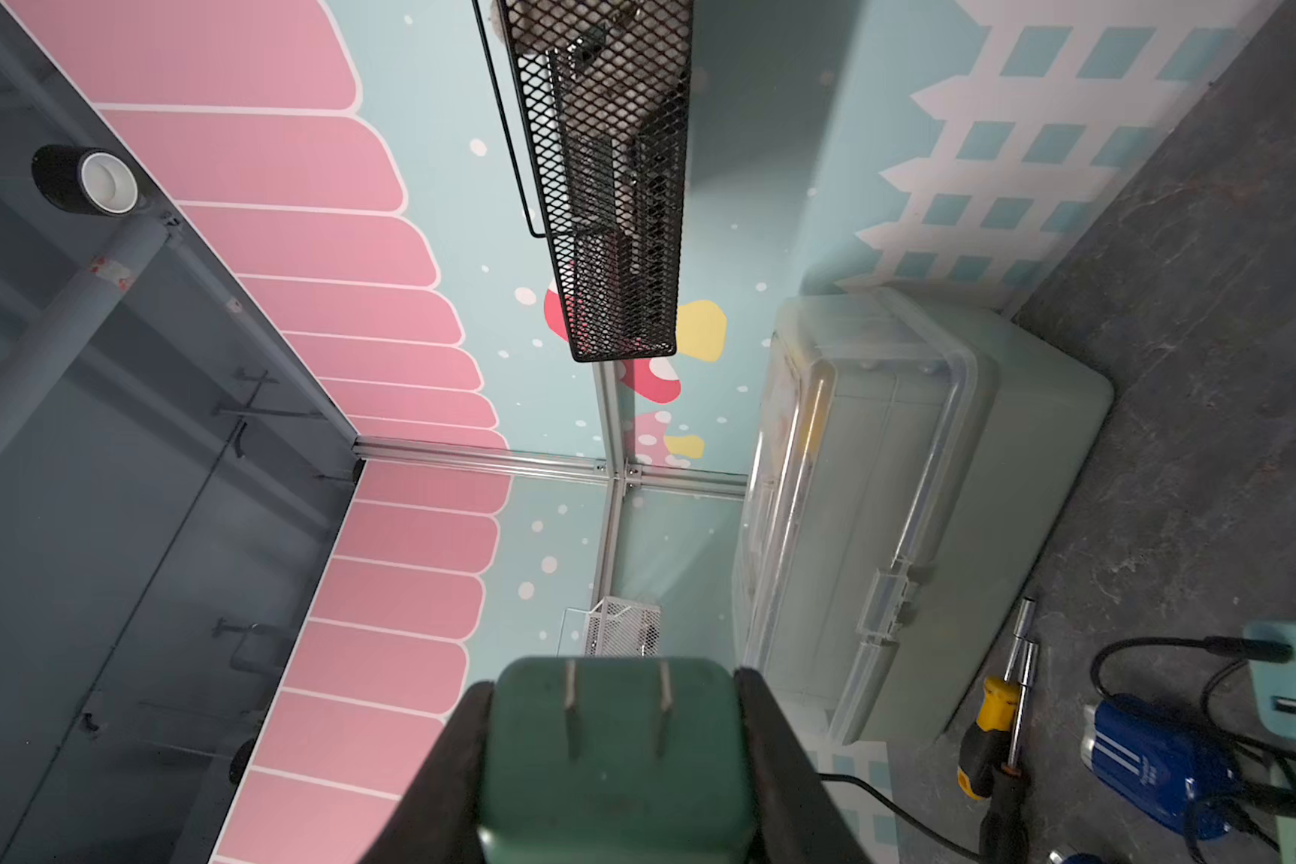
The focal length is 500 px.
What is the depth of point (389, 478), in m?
1.016
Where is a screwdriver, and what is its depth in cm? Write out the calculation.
Position in the image: (988, 736)
Edge pixels: (968, 795), (1033, 600)
Size in the image = √((1033 - 968)² + (795 - 600)²) = 206 px
Physical size ≈ 17.6 cm
Distance = focal length · physical size / size in the image = 500 · 17.6 / 206 = 42.7 cm
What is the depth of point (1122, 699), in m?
0.321
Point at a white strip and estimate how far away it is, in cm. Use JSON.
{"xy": [282, 774], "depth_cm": 78.3}
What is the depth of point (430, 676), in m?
0.833
